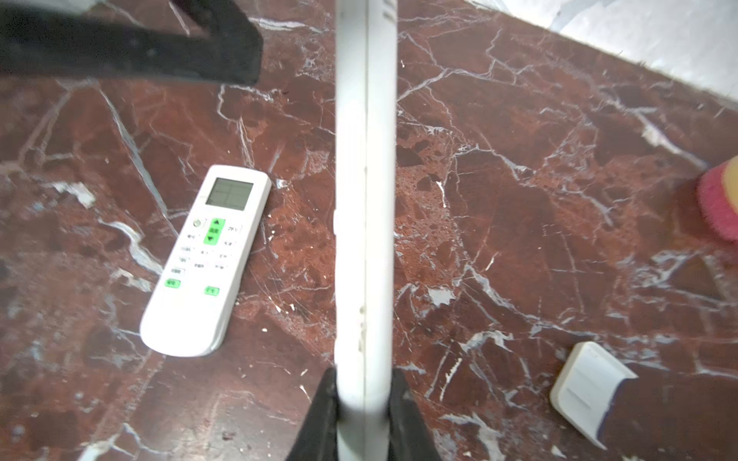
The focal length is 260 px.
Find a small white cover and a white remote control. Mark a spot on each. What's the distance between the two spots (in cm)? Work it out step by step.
Small white cover: at (593, 373), depth ≈ 18.8 cm
White remote control: at (193, 296), depth ≈ 19.2 cm
Difference in the image plane ≈ 29.7 cm
Depth difference = 19.2 - 18.8 = 0.4 cm
Total distance = sqrt(difference in the image plane^2 + depth difference^2) = sqrt(29.7^2 + 0.4^2) = 29.7 cm
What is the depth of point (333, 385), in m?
0.08
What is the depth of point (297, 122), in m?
0.28
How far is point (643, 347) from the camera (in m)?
0.20
